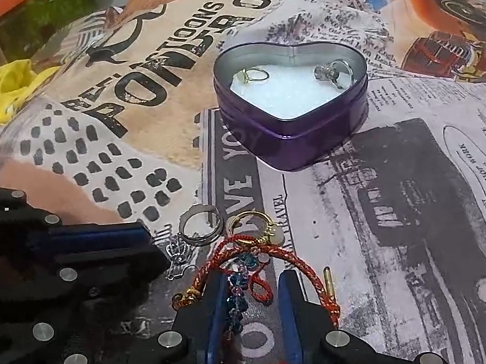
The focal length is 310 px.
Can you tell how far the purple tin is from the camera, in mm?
155 mm
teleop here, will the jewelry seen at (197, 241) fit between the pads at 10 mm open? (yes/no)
no
